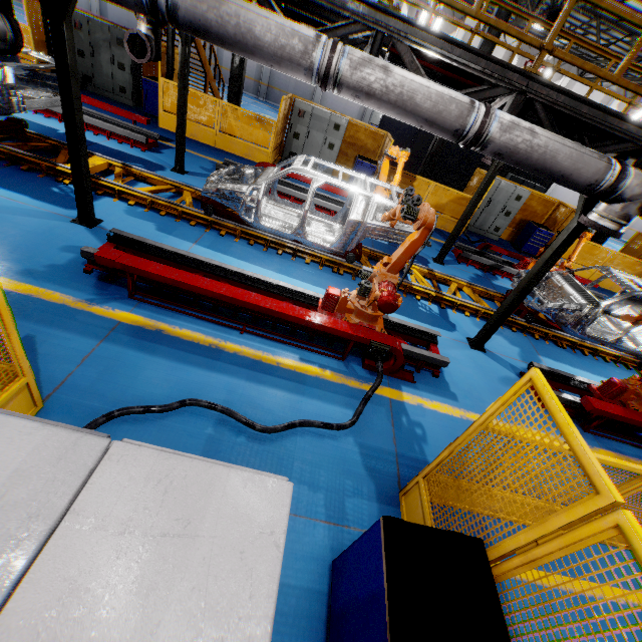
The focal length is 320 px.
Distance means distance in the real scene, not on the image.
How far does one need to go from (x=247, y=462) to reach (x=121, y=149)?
9.49 m

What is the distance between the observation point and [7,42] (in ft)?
14.3

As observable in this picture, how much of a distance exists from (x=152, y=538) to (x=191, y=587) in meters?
0.19

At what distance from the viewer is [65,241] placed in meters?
5.29

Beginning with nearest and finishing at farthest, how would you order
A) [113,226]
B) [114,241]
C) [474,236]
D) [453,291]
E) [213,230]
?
[114,241] → [113,226] → [213,230] → [453,291] → [474,236]

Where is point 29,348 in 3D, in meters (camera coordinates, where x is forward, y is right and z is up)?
(3.70, -3.35, -0.32)

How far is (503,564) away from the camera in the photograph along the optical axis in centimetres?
218

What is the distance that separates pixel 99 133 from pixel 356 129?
349 inches

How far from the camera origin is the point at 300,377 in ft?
15.2

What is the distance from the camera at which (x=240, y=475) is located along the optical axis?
1228 millimetres

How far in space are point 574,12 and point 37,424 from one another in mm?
25111

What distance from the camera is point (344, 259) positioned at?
7.44 meters

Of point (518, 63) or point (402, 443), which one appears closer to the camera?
point (402, 443)

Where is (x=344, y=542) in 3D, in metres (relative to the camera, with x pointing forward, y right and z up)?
(3.20, 0.23, -2.20)

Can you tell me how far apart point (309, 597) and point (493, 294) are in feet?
27.3

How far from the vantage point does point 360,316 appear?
5.29 metres

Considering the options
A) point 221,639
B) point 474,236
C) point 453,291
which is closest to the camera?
point 221,639

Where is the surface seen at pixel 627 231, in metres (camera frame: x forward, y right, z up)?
(28.06, 26.79, 7.85)

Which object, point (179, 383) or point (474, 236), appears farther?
point (474, 236)

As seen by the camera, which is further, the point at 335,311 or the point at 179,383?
the point at 335,311

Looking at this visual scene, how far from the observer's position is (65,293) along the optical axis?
14.6 feet

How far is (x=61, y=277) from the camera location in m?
4.66

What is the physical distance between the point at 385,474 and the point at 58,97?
32.5ft
